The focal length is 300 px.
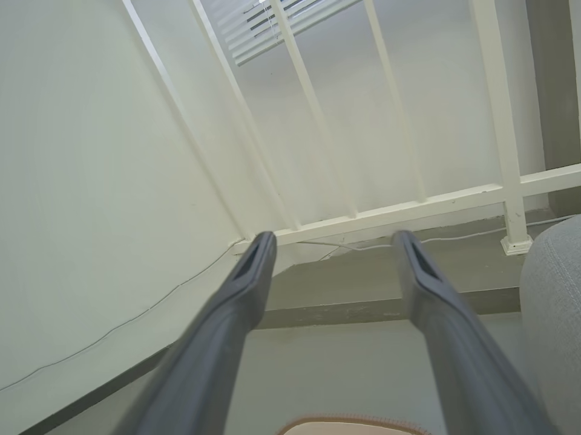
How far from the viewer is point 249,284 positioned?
8.6cm

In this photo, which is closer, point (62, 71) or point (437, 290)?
point (437, 290)

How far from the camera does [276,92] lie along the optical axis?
1.01 metres

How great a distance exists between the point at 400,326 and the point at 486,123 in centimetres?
63.8

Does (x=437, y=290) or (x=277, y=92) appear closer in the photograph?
(x=437, y=290)

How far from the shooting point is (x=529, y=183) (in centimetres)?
61.7

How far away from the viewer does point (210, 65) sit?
3.105ft

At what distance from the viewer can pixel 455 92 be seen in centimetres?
80.4

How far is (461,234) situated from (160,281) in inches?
38.47

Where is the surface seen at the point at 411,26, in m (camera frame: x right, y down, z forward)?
(0.335, -0.534, 0.776)

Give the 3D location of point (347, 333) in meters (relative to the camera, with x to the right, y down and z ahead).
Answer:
(0.158, 0.324, 0.806)

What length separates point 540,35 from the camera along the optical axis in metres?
0.63

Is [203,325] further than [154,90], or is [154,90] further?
[154,90]

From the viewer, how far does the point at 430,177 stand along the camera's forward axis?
36.85 inches

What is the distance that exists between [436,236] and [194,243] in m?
0.80

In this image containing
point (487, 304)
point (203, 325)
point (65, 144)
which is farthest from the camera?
point (65, 144)

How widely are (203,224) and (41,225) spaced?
427 millimetres

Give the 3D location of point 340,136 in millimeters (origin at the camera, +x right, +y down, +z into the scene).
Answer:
(172, -278, 994)

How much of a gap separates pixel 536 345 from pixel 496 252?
17.18 inches

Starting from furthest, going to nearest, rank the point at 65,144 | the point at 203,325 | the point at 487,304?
the point at 65,144, the point at 487,304, the point at 203,325

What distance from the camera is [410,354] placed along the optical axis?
659mm

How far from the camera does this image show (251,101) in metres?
1.06

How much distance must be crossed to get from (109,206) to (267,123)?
1.858 ft
